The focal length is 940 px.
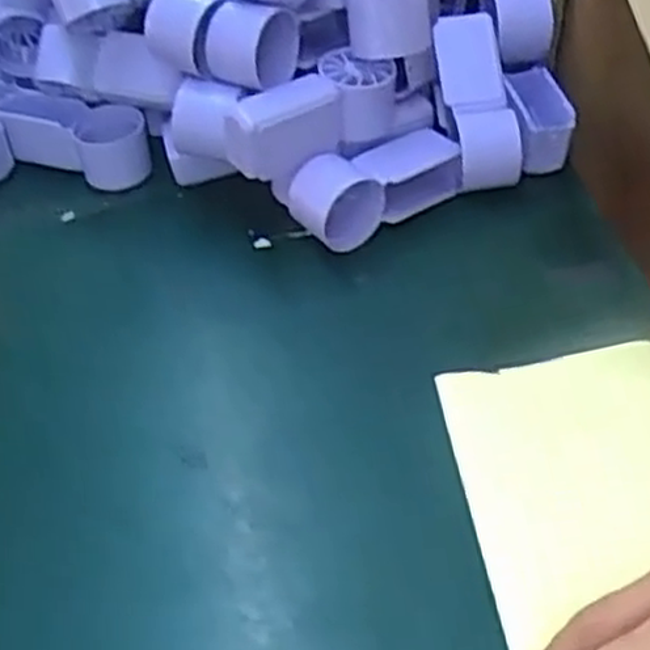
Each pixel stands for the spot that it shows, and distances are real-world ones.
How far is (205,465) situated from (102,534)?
50mm

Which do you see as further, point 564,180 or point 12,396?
point 564,180

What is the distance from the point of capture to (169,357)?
42.4cm

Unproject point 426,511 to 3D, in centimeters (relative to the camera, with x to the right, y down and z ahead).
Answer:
(3.9, 7.2, 36.1)

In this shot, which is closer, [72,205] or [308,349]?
[308,349]

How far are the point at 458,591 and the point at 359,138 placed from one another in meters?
0.23

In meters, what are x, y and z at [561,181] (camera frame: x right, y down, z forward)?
(0.123, -0.075, 0.498)

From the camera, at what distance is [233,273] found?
467mm

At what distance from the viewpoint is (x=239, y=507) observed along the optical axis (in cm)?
36.8

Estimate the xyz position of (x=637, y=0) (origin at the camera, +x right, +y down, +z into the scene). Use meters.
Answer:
(0.162, -0.168, 0.500)

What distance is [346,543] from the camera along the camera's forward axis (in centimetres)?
35.4

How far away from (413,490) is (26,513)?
154 mm

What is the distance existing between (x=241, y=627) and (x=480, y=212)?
0.25 metres

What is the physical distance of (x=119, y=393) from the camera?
41.0 centimetres

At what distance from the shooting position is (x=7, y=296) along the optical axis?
456mm

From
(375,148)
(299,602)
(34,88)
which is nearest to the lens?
(299,602)

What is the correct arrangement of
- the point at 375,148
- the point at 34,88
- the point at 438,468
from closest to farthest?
the point at 438,468, the point at 375,148, the point at 34,88

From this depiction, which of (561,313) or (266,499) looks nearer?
(266,499)

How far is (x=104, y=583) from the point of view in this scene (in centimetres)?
34.2

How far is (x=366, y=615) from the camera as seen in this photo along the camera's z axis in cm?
33.4

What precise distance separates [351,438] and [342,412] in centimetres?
1.5

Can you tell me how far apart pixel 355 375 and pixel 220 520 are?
9.1cm

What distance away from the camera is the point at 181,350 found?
1.395ft
